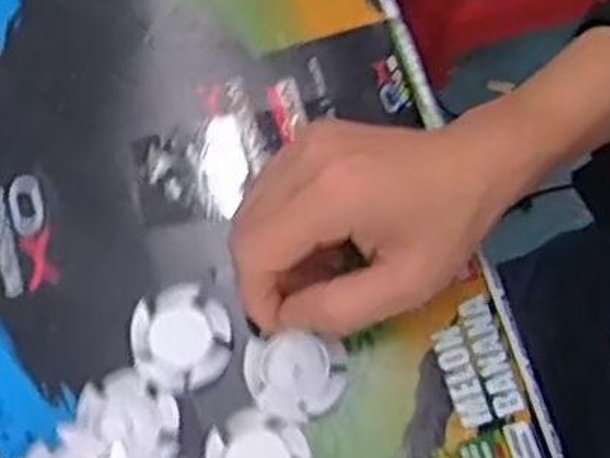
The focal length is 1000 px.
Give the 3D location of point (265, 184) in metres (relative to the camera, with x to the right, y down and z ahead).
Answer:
(-0.016, -0.018, 0.403)

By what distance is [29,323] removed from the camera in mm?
420

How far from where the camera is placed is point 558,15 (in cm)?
111.0

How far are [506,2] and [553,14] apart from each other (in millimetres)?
63

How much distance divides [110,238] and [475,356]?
163 millimetres

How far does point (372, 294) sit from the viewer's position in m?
0.382

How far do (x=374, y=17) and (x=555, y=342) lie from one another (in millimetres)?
242

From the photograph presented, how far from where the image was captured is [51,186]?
0.441 meters

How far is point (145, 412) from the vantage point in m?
0.408

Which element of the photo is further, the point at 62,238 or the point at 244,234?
the point at 62,238

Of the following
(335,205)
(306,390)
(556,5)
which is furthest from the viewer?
(556,5)

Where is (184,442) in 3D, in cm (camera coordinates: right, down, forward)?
(-4.9, 8.7, 40.8)

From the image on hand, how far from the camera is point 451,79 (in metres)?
1.200

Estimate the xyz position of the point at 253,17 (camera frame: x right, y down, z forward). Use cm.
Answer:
(-2.4, -9.8, 46.0)

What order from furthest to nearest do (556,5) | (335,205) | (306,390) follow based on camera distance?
(556,5) → (306,390) → (335,205)

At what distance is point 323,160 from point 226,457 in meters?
0.123

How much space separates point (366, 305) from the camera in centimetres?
38.3

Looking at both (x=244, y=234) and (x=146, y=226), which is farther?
(x=146, y=226)

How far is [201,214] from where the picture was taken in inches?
17.16

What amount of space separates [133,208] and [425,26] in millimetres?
705

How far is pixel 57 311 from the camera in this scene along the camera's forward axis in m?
0.422

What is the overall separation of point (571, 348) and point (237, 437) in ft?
0.871

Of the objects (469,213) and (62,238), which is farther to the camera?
(62,238)
